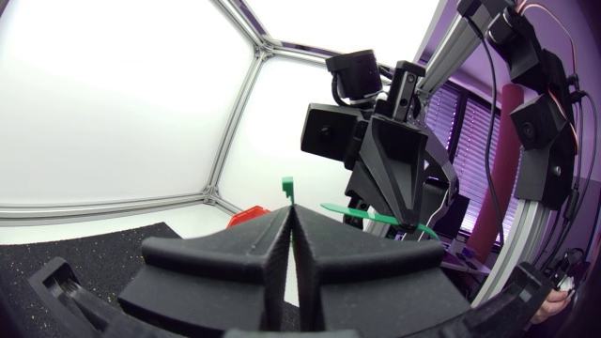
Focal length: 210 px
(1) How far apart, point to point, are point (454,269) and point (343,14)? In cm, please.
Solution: 176.2
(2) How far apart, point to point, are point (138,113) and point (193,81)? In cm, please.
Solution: 23.7
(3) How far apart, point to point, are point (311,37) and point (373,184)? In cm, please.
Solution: 75.3
